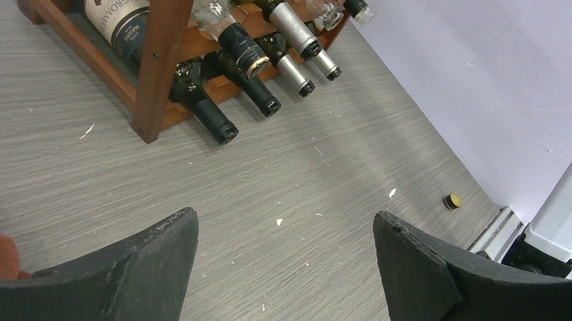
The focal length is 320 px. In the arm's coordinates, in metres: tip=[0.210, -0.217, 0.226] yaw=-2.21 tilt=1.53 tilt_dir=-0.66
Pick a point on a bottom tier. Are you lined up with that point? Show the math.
Bottom tier: at (173, 116)
Spot straight below the gripper: (185, 317)
Gap right in the picture ≈ -0.065 m
Gap up in the picture ≈ 0.215 m
Picture right, in the arm's axes = (cos(yaw), sin(yaw)) = (cos(-2.21), sin(-2.21)) = (-0.597, -0.803)
Picture up, in the arm's axes = (-sin(yaw), cos(yaw)) = (0.803, -0.597)
Move = gap right · picture right + gap up · picture up = -0.065 · (-0.597, -0.803) + 0.215 · (0.803, -0.597) = (0.211, -0.076) m
Goal = tip + move = (0.210, -0.217) + (0.211, -0.076) = (0.421, -0.293) m
Length of the move = √(0.211² + (-0.076)²) = 0.224 m
Lined up (within 0.02 m)? 0.224 ≥ 0.02, so no
